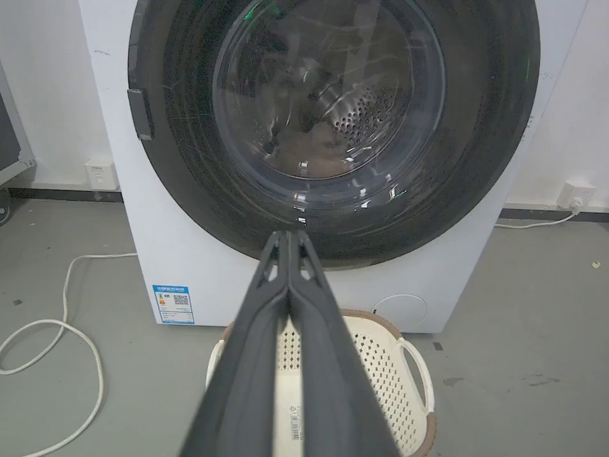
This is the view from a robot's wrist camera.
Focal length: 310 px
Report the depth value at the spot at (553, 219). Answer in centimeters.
It's 116.1 centimeters away.

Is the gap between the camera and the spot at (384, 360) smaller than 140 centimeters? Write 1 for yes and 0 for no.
1

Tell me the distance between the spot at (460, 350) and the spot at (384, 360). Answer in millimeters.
About 250 millimeters apart.

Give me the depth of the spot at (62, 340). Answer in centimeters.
Its depth is about 62.7 centimeters.

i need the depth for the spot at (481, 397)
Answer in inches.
About 23.7 inches from the camera.

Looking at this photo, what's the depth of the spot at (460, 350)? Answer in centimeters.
Close to 68.8 centimeters.

